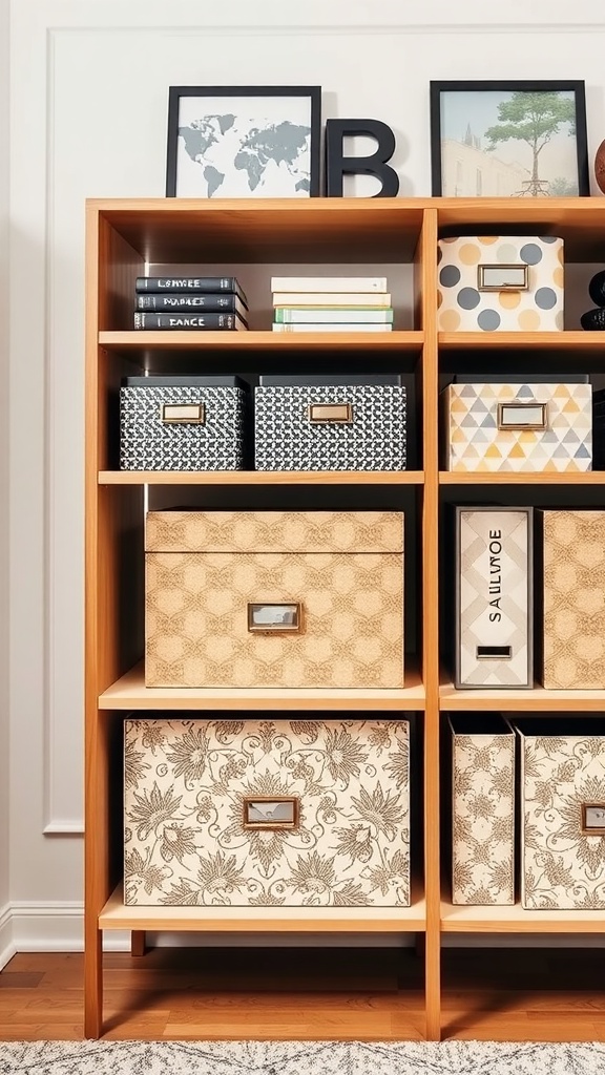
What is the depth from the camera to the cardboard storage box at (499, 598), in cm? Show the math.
Opposite edges: (494, 506), (493, 689)
Real size across the view ≈ 35.3 cm
Apparent size = √((494 − 493)² + (689 − 506)²) = 183 px
Focal length ≈ 890 px
Distance from the camera = focal length × real size ÷ apparent size = 890 × 35.3 ÷ 183 = 171.7 cm
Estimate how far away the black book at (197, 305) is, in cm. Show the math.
Opposite edges: (134, 300), (247, 309)
Real size across the view ≈ 21.6 cm
Apparent size = √((247 − 134)² + (309 − 300)²) = 113 px
Distance from the camera = focal length × real size ÷ apparent size = 890 × 21.6 ÷ 113 = 170.1 cm
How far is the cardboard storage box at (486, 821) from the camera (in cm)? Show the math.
Opposite edges: (482, 715), (481, 905)
Real size across the view ≈ 36.9 cm
Apparent size = √((482 − 481)² + (905 − 715)²) = 190 px
Distance from the camera = focal length × real size ÷ apparent size = 890 × 36.9 ÷ 190 = 172.8 cm
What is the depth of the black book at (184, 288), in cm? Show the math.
Opposite edges: (136, 281), (243, 291)
Real size across the view ≈ 20.8 cm
Apparent size = √((243 − 136)² + (291 − 281)²) = 107 px
Distance from the camera = focal length × real size ÷ apparent size = 890 × 20.8 ÷ 107 = 173.0 cm
